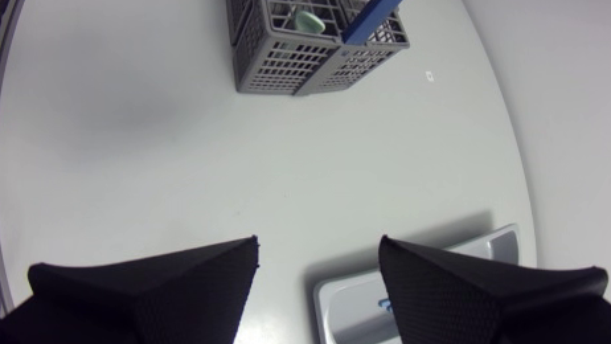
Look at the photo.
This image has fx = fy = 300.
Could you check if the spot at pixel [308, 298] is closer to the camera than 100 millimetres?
no
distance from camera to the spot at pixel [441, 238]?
around 39.3 centimetres
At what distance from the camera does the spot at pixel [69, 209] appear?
around 22.0 centimetres
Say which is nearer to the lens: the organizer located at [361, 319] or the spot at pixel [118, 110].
the spot at pixel [118, 110]
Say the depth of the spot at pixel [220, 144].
around 29.5 centimetres
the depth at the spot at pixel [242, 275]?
around 10.7 centimetres
